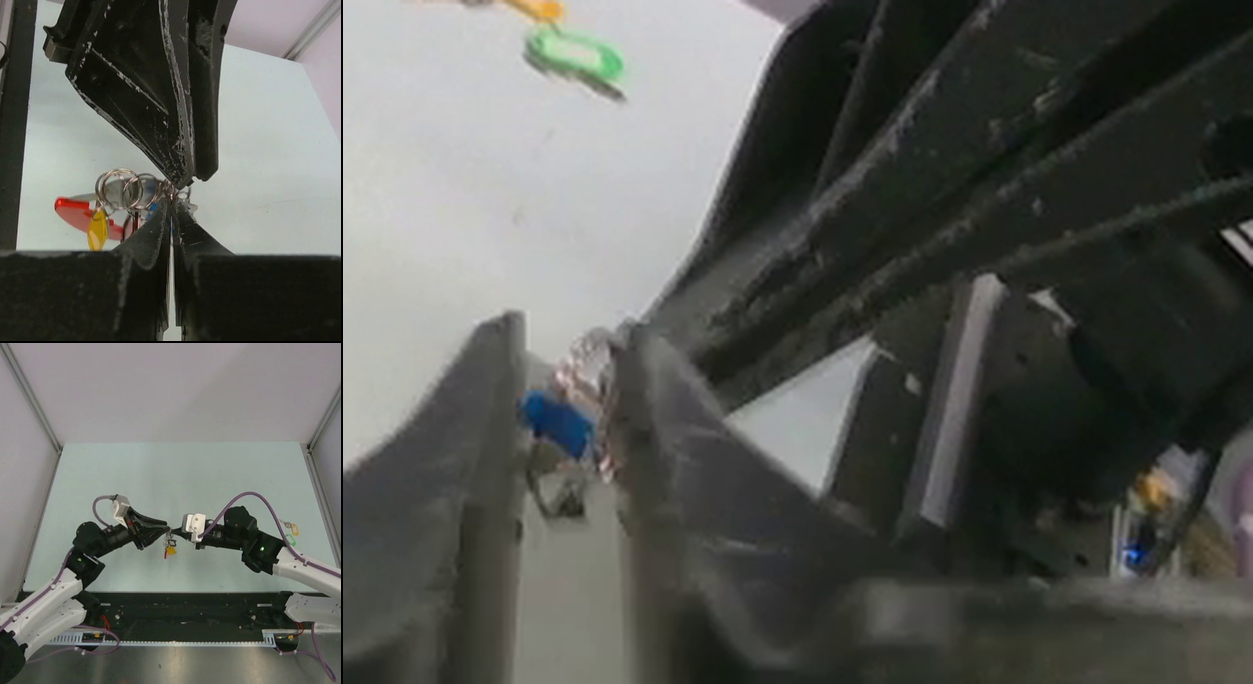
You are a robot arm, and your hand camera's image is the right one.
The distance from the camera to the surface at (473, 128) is 57 cm.
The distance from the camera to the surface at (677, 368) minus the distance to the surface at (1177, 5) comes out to -4 cm.
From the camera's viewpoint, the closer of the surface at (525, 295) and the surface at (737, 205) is the surface at (737, 205).
